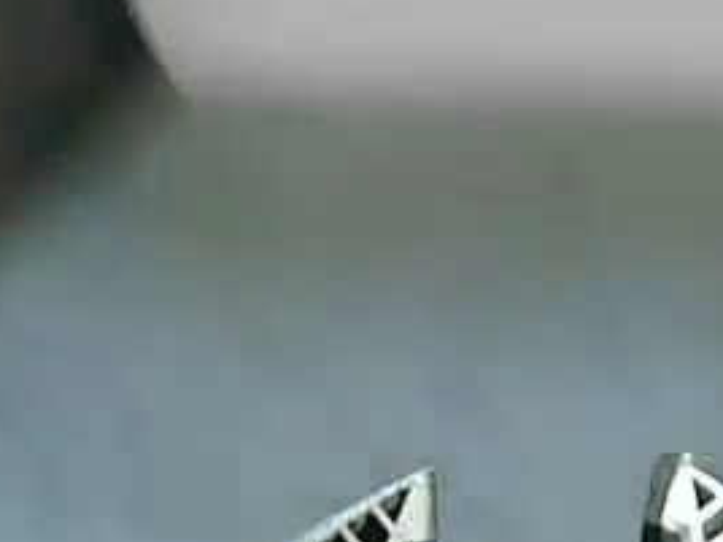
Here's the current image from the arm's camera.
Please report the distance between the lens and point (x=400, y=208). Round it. 20 inches
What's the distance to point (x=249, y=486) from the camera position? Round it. 16 inches
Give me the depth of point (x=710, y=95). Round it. 19 inches
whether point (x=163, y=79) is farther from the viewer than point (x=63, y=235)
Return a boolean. true
